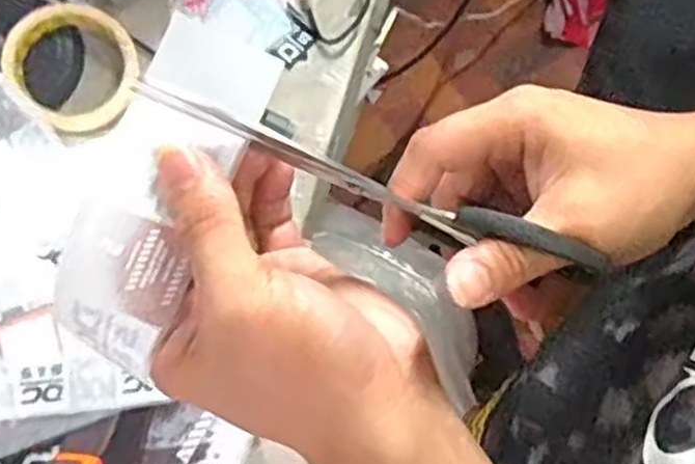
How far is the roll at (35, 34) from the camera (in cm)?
59.5
